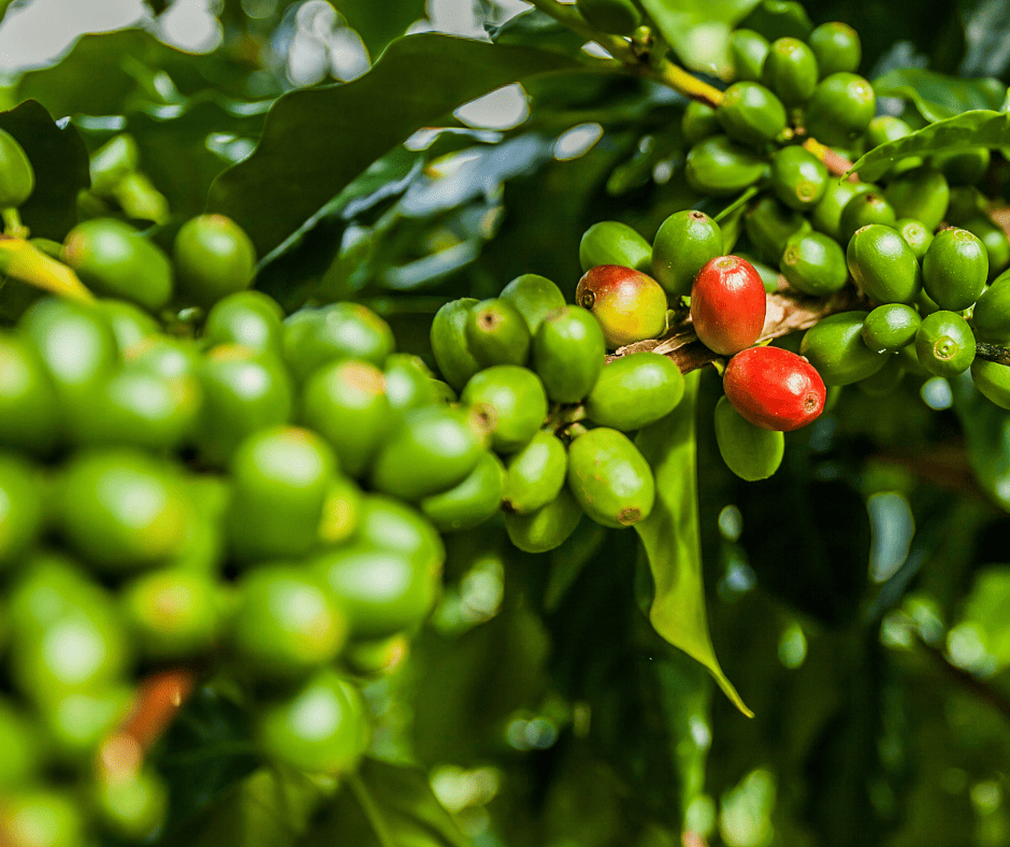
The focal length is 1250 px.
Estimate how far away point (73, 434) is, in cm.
13.2
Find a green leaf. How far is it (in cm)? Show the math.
Pixel: (360, 127)
Endpoints: (215, 211), (550, 53)
Size in pixels = sqrt((550 - 215)^2 + (211 - 53)^2) = 370 px
Real size: about 6.8 cm
Distance from the camera = focal length * real size / size in pixels = 1250 * 6.8 / 370 = 23.0 cm
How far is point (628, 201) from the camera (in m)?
0.29
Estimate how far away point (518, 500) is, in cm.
17.3
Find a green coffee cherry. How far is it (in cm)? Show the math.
Pixel: (349, 411)
Endpoints: (335, 362), (365, 472)
Size in pixels = sqrt((365 - 335)^2 + (472 - 362)^2) = 114 px
Real size: about 1.3 cm
Distance from the camera = focal length * real size / size in pixels = 1250 * 1.3 / 114 = 14.3 cm
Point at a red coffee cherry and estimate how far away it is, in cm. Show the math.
Pixel: (774, 388)
Endpoints: (726, 370), (823, 406)
Size in pixels = sqrt((823 - 726)^2 + (406 - 370)^2) = 103 px
Real size: about 1.5 cm
Distance from the camera = focal length * real size / size in pixels = 1250 * 1.5 / 103 = 18.2 cm
